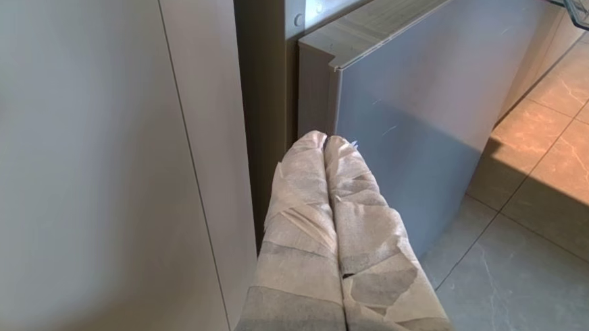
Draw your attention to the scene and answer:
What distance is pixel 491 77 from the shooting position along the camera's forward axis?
74.8 centimetres

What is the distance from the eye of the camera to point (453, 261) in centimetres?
115.3

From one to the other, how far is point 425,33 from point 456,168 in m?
0.504

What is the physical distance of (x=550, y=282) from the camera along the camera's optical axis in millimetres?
1117

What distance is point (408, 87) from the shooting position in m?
0.491

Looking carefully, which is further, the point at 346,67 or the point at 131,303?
the point at 131,303

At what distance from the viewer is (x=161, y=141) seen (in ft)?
1.178

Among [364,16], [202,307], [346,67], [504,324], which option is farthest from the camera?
[504,324]

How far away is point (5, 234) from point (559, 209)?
137.6cm

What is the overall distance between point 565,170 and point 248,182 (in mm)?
1263

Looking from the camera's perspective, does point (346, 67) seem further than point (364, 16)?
No

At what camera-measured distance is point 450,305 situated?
1.072 meters

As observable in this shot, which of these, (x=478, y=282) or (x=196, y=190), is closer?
(x=196, y=190)

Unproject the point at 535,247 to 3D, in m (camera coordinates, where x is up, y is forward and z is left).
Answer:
(-0.220, 1.189, -0.641)

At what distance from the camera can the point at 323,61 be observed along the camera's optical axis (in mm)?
379

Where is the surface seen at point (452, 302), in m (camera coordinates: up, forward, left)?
(-0.334, 1.077, -0.381)

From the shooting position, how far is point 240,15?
393mm

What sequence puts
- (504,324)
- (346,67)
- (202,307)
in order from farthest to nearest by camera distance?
1. (504,324)
2. (202,307)
3. (346,67)

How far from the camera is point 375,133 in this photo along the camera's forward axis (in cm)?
48.2

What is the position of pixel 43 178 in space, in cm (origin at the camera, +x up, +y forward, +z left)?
(-0.9, 29.1, 16.9)

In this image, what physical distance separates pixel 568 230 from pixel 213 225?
1.132 m

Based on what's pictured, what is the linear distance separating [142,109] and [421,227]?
0.730 metres

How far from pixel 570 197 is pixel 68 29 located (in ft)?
4.676
